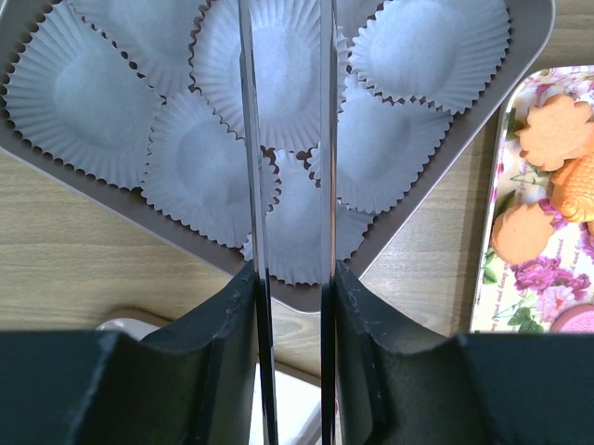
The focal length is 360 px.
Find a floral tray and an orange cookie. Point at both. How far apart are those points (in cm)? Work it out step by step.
Floral tray: pixel (522, 297), depth ≈ 26.8 cm
Orange cookie: pixel (522, 229), depth ≈ 23.0 cm
Gap in the image plane ≈ 5.6 cm
Depth gap = 26.8 − 23.0 = 3.8 cm
Total distance = √(gap in the image plane² + depth gap²) = √(5.6² + 3.8²) = 6.8 cm
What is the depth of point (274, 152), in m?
0.187
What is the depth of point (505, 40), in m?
0.177
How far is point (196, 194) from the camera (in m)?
0.212
